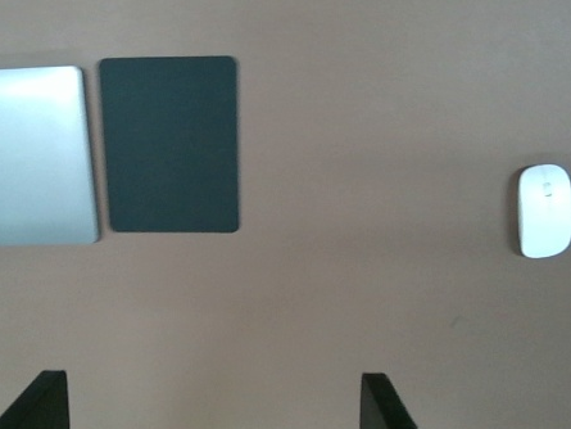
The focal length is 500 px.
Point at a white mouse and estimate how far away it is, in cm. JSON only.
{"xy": [544, 185], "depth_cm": 56.1}
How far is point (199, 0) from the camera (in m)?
0.55
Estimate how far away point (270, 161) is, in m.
0.59
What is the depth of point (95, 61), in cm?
57.1
